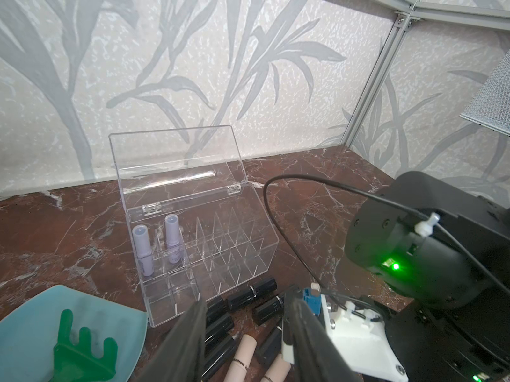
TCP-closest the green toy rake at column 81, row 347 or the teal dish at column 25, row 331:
green toy rake
